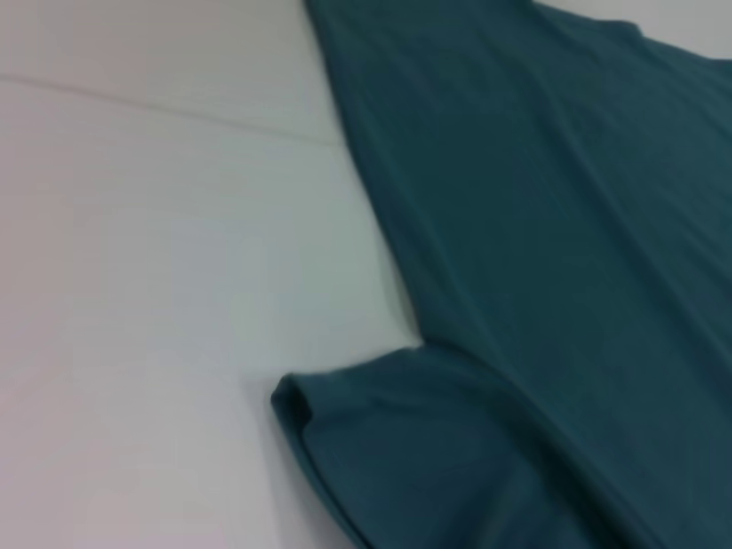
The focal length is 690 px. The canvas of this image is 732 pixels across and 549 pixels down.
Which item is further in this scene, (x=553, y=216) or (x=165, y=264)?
(x=553, y=216)

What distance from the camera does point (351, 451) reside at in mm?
238

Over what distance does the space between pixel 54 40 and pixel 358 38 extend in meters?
0.195

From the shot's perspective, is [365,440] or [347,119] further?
[347,119]

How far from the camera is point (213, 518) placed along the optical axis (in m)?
0.205

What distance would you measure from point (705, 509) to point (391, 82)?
292mm

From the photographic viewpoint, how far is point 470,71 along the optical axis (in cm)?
49.3

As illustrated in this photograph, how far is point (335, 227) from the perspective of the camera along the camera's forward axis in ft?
1.050

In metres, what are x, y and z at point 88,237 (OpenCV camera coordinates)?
(-0.100, -0.016, 0.261)

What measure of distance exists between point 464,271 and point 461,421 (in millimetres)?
87

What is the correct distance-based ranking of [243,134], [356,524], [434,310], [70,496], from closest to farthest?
[70,496]
[356,524]
[434,310]
[243,134]

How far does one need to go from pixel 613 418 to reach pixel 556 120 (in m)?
0.262

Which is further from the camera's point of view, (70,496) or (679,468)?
(679,468)

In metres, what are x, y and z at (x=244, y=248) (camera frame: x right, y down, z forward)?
(-0.047, -0.013, 0.288)

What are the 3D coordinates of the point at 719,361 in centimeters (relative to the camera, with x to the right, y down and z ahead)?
(17.6, 4.1, 34.4)

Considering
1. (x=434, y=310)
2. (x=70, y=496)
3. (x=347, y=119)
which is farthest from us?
(x=347, y=119)

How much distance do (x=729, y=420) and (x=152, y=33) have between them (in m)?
0.344

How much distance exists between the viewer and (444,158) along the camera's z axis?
39.6cm

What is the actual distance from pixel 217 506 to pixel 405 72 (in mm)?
327

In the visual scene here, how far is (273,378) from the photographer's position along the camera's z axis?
0.247 m

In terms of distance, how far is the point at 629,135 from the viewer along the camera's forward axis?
51.9cm

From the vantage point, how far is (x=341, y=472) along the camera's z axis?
0.231 metres

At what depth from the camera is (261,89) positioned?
1.244 feet
